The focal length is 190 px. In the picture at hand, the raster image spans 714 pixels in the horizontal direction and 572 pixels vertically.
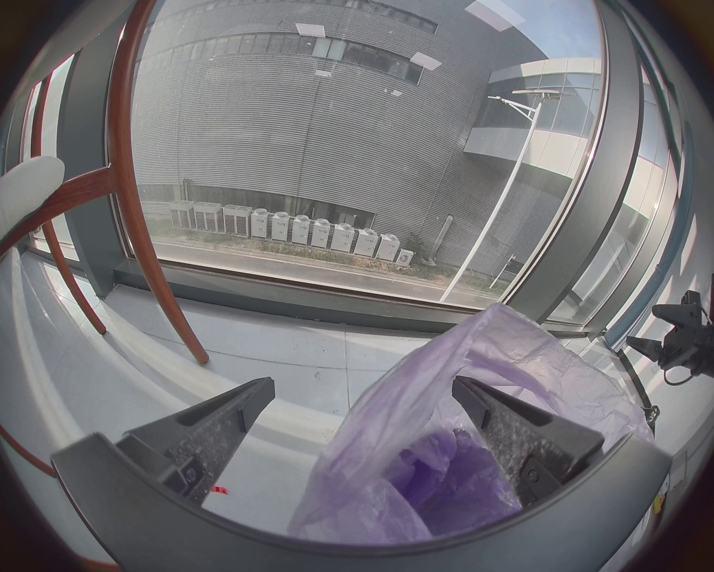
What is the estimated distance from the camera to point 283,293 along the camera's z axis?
1.615 ft

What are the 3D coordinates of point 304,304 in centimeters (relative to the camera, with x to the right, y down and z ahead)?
(-14.0, 4.7, 48.5)

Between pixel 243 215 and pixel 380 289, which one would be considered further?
pixel 380 289

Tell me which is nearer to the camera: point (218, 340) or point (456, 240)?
point (218, 340)

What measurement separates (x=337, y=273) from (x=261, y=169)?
313 millimetres

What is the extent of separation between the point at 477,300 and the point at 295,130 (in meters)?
0.756

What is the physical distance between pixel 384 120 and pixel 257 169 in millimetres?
274

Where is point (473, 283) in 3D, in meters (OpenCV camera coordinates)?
(0.389, -0.008, 0.604)

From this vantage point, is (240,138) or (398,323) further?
(398,323)

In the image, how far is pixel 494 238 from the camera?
0.503 m

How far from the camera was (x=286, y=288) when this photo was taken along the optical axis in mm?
508

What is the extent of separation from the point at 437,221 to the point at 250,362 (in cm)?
55.3

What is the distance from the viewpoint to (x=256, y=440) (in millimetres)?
262

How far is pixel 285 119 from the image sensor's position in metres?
0.287

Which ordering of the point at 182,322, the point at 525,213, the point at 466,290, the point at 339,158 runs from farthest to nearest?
the point at 466,290 > the point at 525,213 > the point at 339,158 > the point at 182,322

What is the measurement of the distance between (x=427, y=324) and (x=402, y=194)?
1.244 ft

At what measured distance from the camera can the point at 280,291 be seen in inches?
19.51

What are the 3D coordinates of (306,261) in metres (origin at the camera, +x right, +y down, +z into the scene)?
(-0.137, -0.064, 0.496)

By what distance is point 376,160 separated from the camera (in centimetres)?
36.0

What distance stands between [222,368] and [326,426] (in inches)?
9.63

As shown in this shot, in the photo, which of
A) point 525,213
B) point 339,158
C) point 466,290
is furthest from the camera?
point 466,290

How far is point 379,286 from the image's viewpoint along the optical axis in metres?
0.574

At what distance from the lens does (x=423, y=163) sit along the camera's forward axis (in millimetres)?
368
